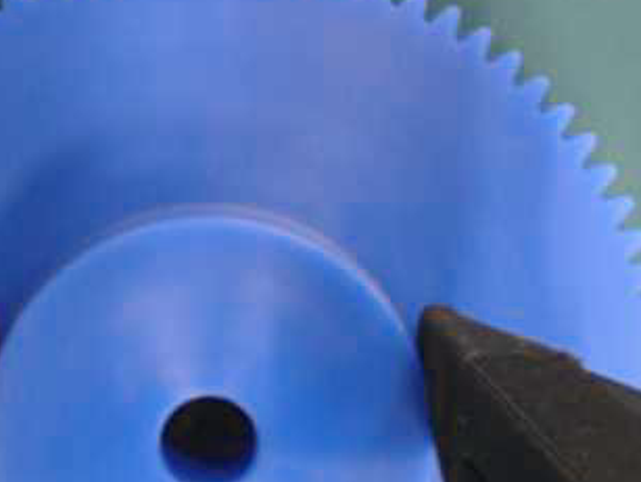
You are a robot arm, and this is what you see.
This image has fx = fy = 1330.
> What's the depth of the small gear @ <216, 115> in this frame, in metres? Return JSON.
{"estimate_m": 0.167}
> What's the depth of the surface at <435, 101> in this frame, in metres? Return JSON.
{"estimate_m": 0.169}
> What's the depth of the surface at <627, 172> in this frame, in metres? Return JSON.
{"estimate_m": 0.173}
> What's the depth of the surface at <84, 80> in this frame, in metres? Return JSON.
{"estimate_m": 0.165}
